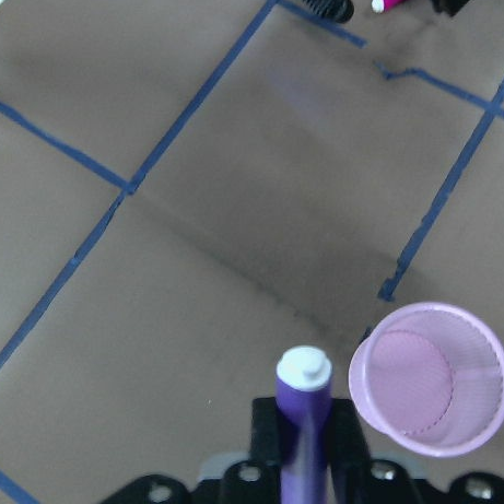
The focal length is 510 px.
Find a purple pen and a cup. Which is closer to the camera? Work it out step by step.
Purple pen: pixel (301, 418), depth ≈ 14.4 cm
Cup: pixel (430, 418), depth ≈ 38.3 cm
Comparison: 14.4 < 38.3
Closer to the camera: purple pen
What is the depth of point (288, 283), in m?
0.425
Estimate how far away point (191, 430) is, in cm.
39.4
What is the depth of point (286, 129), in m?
0.467
